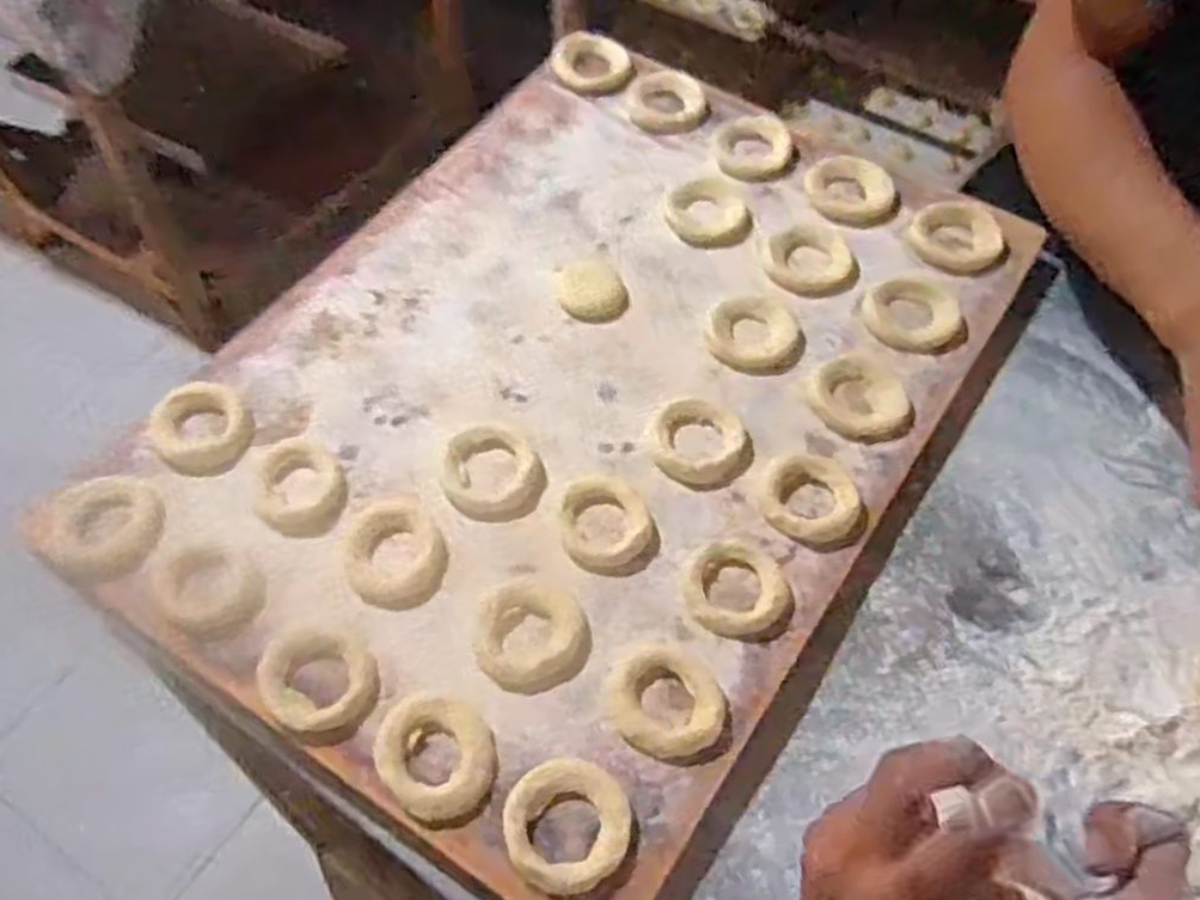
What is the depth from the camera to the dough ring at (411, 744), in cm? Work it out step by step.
Edge pixels: (435, 696), (435, 828)
Actual span across the line of sight ~ 6.9 cm
Span in the image = 828 - 696 = 132 px
Focal length ~ 910 px
Distance = focal length * actual span / span in the image = 910 * 6.9 / 132 = 47.6 cm
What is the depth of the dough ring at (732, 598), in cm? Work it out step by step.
Edge pixels: (683, 591), (792, 592)
Actual span across the line of sight ~ 6.5 cm
Span in the image = sqrt((792 - 683)**2 + (592 - 591)**2) = 109 px
Distance = focal length * actual span / span in the image = 910 * 6.5 / 109 = 54.3 cm
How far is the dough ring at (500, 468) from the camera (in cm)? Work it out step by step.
Edge pixels: (441, 475), (546, 475)
Actual span across the line of sight ~ 6.7 cm
Span in the image = 546 - 441 = 105 px
Distance = focal length * actual span / span in the image = 910 * 6.7 / 105 = 58.1 cm
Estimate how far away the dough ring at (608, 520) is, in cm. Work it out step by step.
Edge pixels: (559, 527), (656, 527)
Actual span across the line of sight ~ 5.9 cm
Span in the image = 656 - 559 = 97 px
Distance = focal length * actual span / span in the image = 910 * 5.9 / 97 = 55.4 cm
